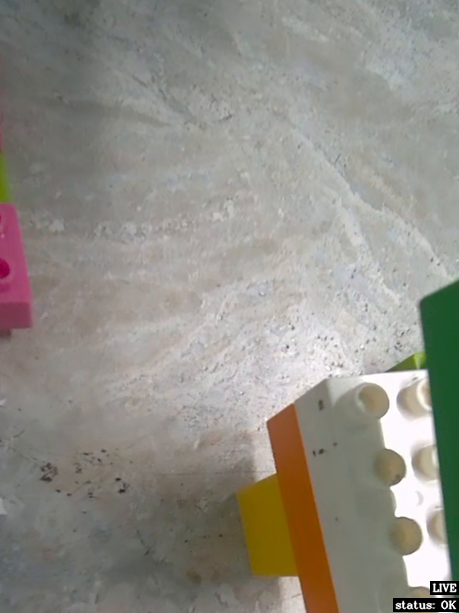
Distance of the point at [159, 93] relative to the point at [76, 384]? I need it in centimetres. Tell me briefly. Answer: Around 13.0 cm.
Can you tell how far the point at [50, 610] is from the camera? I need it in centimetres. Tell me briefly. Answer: Depth: 15.4 cm.
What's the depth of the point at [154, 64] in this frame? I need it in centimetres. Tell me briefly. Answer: Depth: 26.4 cm.
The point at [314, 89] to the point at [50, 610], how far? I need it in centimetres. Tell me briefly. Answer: Best guess: 24.5 cm.
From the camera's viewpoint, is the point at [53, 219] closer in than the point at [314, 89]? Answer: yes
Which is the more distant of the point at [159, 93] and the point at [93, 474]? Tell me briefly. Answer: Looks like the point at [159, 93].
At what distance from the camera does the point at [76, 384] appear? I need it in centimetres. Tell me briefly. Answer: Looks like 19.1 cm.
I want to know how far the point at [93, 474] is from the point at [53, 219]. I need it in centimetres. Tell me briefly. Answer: About 9.6 cm.
